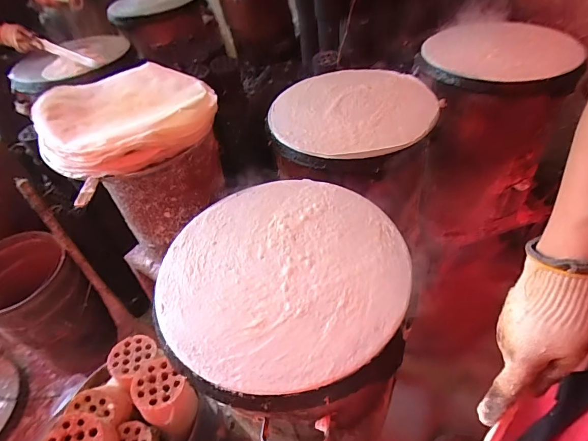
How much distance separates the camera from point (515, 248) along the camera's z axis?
1.485 metres

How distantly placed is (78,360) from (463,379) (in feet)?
4.106

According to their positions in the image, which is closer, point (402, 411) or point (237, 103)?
point (402, 411)

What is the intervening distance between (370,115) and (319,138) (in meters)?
0.138

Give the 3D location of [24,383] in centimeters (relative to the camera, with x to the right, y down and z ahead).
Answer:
(-92.5, 55.9, 130.0)

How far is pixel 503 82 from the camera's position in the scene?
34.99 inches

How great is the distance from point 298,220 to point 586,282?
1.295ft

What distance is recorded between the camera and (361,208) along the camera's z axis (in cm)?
63.7

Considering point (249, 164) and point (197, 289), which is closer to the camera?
point (197, 289)

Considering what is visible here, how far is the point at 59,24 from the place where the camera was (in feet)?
7.207

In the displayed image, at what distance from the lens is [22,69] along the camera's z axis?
50.96 inches

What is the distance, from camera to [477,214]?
1.177 m

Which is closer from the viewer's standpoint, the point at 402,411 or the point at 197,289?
the point at 197,289

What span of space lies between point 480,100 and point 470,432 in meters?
0.919

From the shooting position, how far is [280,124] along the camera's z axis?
860 millimetres

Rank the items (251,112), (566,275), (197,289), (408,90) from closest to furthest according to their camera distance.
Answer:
(566,275) → (197,289) → (408,90) → (251,112)

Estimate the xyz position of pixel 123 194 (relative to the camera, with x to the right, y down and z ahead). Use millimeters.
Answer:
(-399, -60, 890)

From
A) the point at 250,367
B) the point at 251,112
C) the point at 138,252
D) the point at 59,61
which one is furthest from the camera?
the point at 251,112

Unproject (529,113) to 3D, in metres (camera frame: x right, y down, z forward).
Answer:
(0.588, -0.267, 0.948)

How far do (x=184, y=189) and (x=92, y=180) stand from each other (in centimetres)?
20.3

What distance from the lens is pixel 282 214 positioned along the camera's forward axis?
644mm

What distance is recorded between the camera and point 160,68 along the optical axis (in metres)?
1.017
